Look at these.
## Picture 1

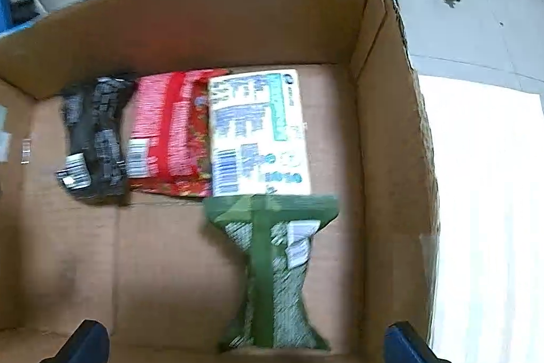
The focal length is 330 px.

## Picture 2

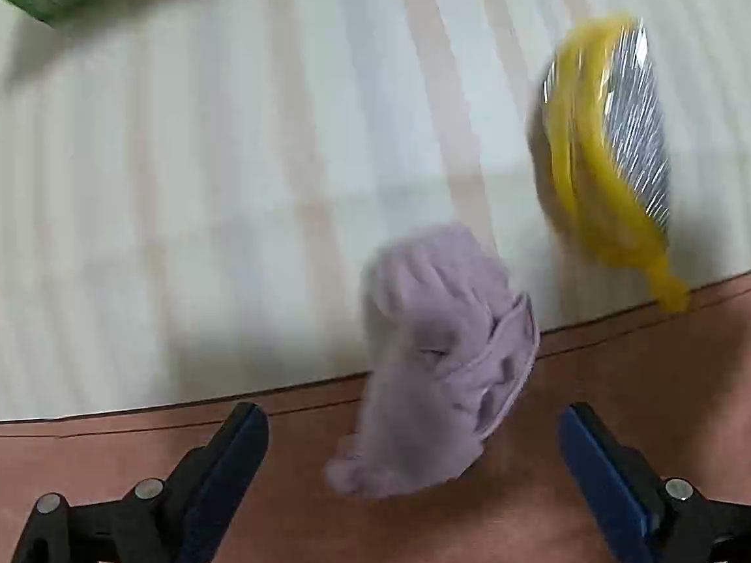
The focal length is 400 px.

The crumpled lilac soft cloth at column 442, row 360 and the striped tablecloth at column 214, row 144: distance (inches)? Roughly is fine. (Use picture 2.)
5 inches
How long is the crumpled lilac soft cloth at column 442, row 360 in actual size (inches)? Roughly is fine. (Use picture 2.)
4 inches
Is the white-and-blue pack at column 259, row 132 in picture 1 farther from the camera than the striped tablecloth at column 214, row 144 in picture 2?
yes
